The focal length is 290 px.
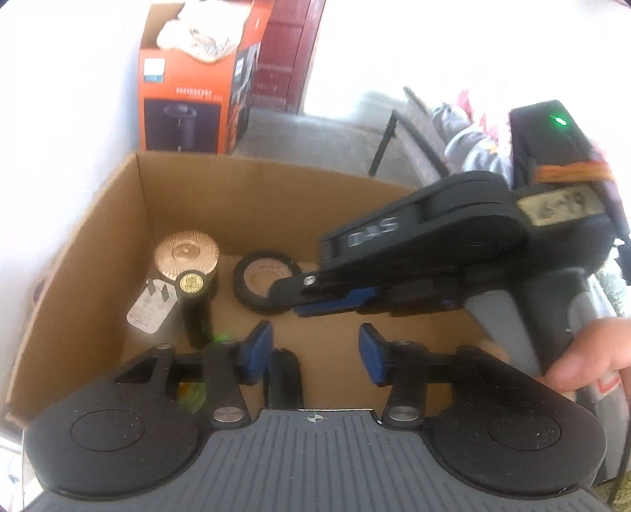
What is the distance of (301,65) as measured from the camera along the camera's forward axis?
152.3cm

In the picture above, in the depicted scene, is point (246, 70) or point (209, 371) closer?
point (209, 371)

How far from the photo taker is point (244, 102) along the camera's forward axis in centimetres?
121.1

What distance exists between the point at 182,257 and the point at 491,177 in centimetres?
21.8

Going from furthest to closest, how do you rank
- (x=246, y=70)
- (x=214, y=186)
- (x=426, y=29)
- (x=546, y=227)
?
(x=426, y=29), (x=246, y=70), (x=214, y=186), (x=546, y=227)

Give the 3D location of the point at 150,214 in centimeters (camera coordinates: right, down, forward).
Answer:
(-15.3, -4.1, 23.7)

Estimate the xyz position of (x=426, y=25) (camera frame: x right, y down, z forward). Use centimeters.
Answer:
(65.9, -142.9, 128.6)

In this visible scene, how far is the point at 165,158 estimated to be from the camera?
205mm

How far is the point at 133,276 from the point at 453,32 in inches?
81.39

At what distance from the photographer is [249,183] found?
23.3 cm

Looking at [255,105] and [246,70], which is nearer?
[246,70]

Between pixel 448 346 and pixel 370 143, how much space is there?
1630 mm

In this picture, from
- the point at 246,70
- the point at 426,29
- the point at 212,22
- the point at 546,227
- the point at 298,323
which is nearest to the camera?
the point at 546,227

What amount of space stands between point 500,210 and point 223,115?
1.157m

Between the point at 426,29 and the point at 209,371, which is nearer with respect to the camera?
the point at 209,371

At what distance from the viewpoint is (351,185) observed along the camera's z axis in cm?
24.4

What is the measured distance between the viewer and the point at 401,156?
1601mm

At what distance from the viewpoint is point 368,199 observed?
0.255 meters

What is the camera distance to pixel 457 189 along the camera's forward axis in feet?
0.280

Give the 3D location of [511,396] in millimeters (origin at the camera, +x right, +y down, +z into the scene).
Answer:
(51, 36, 59)

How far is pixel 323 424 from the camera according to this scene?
0.195 feet

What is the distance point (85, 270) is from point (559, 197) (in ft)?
0.779

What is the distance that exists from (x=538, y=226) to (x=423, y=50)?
76.99 inches
